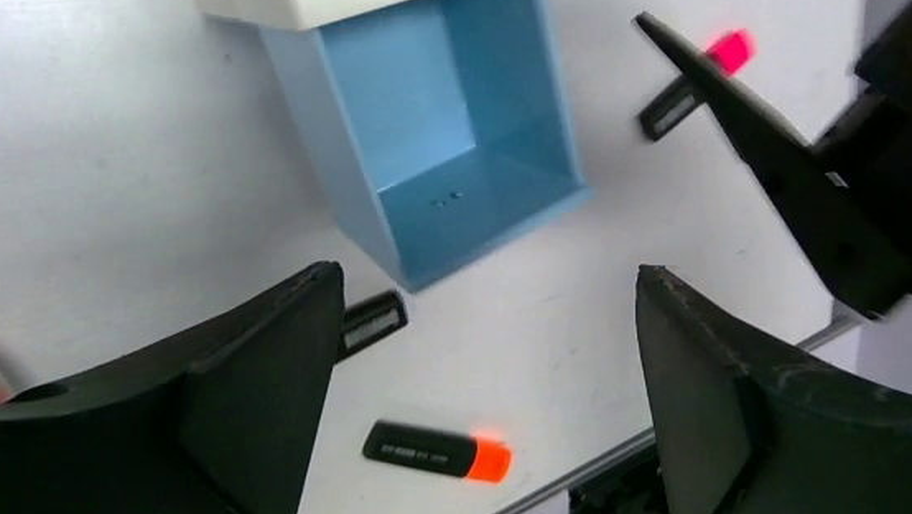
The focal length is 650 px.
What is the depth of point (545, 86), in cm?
21.9
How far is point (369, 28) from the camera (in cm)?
24.2
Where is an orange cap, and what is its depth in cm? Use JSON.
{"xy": [491, 463], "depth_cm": 43.2}
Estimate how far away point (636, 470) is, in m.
0.531
